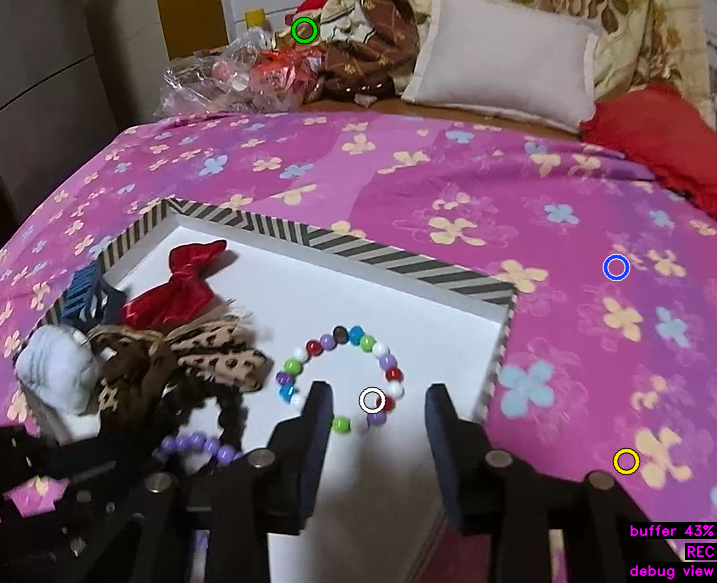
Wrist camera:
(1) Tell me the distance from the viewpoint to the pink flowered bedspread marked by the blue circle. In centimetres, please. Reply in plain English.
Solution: 23.8 cm.
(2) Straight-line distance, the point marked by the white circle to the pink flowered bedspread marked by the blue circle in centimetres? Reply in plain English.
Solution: Estimated: 23.6 cm.
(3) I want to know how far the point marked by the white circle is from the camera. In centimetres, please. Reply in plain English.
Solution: 18.4 cm.
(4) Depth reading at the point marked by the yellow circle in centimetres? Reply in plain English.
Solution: Around 13.5 cm.
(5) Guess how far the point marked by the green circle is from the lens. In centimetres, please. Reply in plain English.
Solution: It's 72.2 cm away.
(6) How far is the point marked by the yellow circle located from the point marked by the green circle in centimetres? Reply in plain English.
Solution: I get 103.0 cm.
